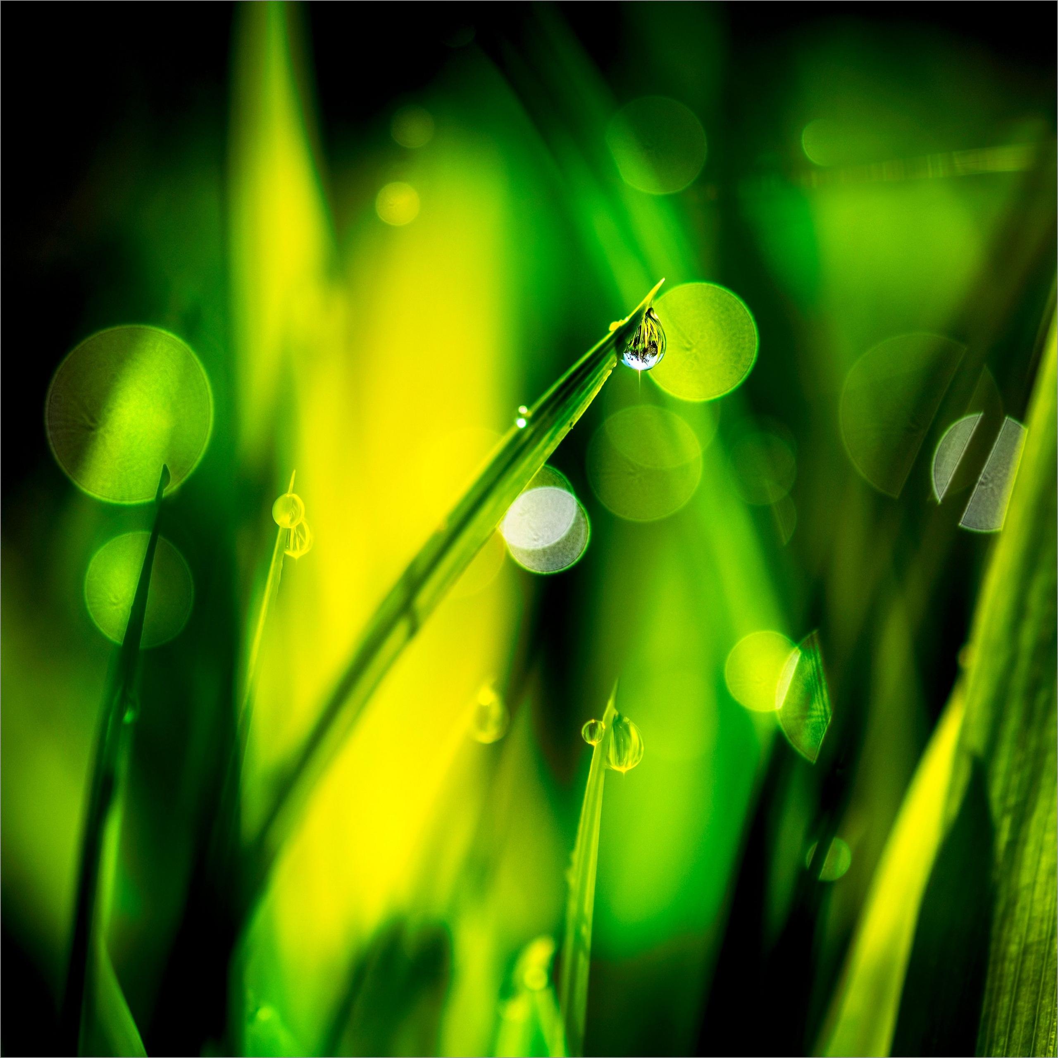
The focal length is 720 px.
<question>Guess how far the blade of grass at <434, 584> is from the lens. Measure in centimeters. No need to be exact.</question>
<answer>3 centimeters.</answer>
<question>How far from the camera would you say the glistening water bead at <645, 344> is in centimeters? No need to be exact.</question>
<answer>I'd estimate 3 centimeters.</answer>
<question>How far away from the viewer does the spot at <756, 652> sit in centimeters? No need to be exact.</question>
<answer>Somewhere near 4 centimeters.</answer>
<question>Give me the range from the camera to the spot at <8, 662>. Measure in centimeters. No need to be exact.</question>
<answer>It's roughly 4 centimeters from the lens.</answer>
